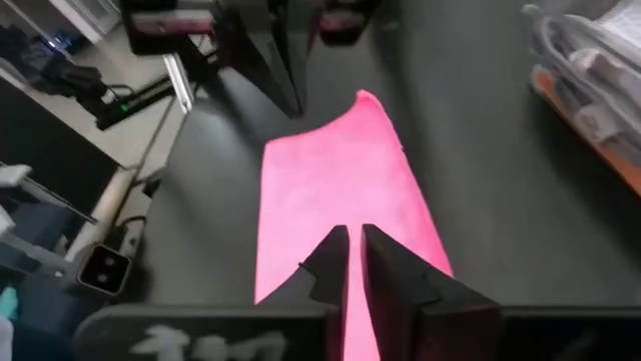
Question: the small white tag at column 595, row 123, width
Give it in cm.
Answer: 2.4 cm

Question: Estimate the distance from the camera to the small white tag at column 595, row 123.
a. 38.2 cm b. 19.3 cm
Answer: b

